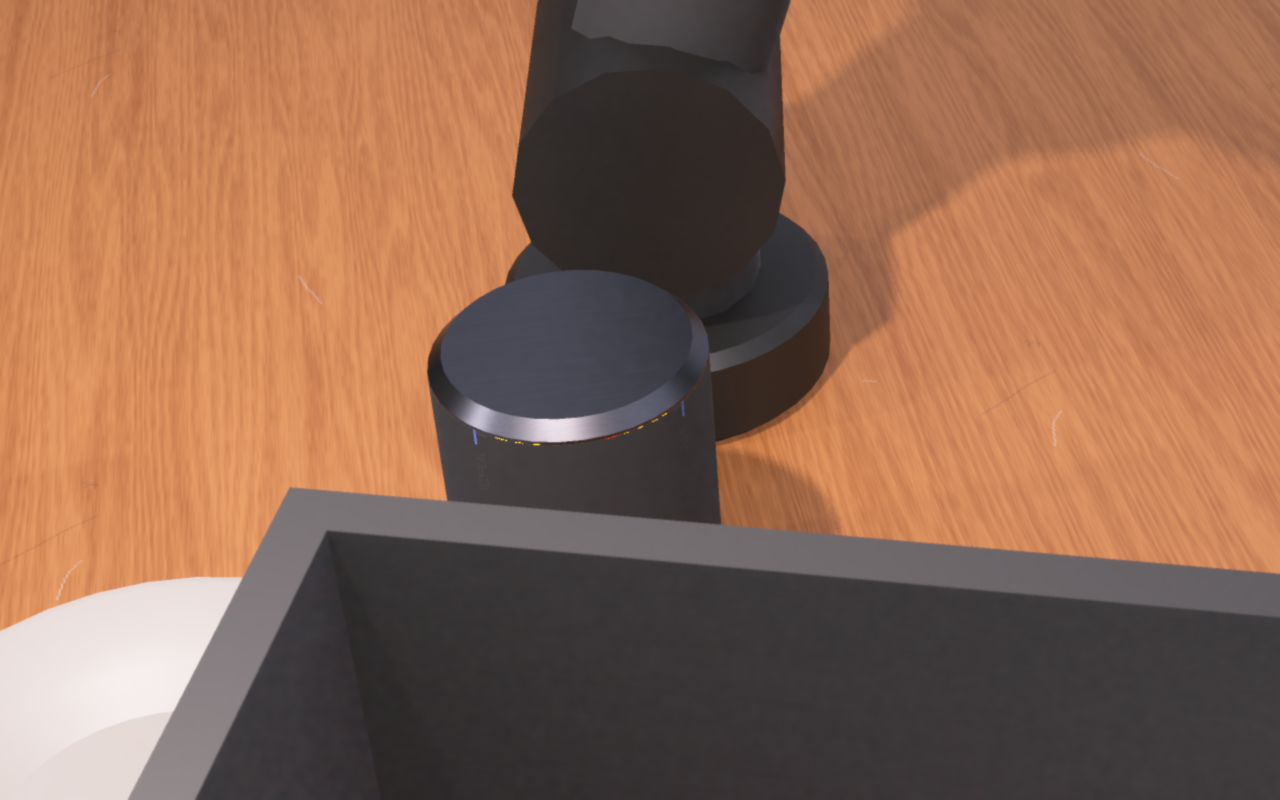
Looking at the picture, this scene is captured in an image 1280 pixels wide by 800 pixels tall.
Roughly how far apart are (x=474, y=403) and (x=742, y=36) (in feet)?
0.520

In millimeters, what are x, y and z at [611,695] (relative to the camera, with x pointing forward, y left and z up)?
(399, 5, -50)

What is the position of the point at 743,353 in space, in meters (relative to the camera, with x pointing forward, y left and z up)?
(0.736, -0.032, 0.014)

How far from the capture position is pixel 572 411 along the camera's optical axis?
1.942ft

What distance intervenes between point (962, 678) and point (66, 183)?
611 millimetres

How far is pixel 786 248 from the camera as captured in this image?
77.7cm

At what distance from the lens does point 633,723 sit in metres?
0.402

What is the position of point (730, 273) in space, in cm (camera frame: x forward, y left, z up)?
(71.9, -2.8, 3.8)

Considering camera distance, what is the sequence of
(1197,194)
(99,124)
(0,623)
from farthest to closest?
1. (99,124)
2. (1197,194)
3. (0,623)

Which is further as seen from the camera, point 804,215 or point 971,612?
point 804,215

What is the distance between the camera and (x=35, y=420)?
2.594 ft

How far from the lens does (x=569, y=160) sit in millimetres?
696

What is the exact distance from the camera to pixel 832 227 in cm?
84.8

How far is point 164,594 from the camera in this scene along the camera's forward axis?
684mm

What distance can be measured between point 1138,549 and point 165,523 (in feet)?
0.984

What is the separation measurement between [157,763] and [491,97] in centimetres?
61.5

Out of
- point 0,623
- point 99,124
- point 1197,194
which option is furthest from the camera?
point 99,124

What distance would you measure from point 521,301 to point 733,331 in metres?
0.126

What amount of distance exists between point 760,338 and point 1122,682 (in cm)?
37.4

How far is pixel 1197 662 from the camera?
366 mm

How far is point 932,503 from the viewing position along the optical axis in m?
0.723

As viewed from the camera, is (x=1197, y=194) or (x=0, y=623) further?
(x=1197, y=194)

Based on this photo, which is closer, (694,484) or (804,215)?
(694,484)
